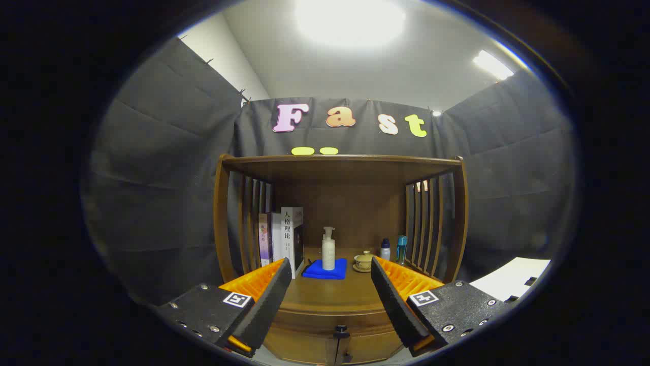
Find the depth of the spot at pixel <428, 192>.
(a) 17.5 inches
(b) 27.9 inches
(a) 17.5 inches
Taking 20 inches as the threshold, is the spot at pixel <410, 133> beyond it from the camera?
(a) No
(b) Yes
(b) Yes
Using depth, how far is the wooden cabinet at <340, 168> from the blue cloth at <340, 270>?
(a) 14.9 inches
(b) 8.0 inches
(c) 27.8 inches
(a) 14.9 inches
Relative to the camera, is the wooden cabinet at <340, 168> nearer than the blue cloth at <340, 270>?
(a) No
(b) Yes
(b) Yes
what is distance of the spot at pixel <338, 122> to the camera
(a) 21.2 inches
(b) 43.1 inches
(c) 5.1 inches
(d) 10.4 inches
(b) 43.1 inches
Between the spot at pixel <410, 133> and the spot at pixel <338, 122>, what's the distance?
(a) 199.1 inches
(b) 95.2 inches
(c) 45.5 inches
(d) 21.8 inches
(d) 21.8 inches
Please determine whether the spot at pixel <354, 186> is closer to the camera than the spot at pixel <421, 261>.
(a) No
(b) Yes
(a) No
